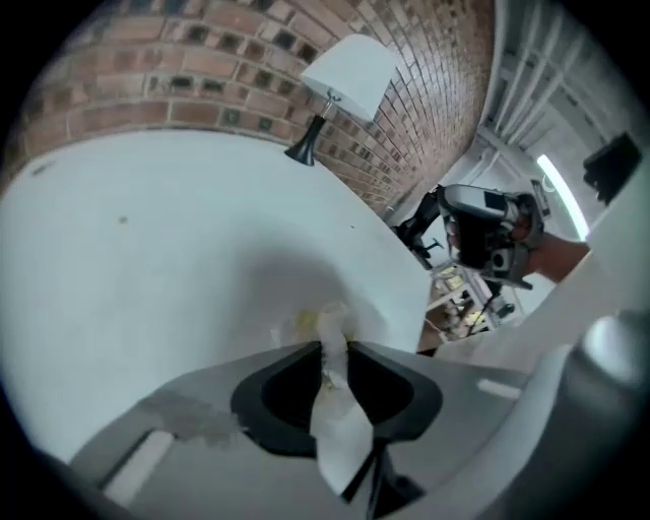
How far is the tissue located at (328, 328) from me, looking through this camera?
0.108 m
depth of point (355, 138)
0.579 m
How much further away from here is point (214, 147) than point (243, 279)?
0.101 m
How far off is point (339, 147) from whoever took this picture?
0.580 m
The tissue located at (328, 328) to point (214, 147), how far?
0.371 m
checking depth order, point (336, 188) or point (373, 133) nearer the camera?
point (336, 188)
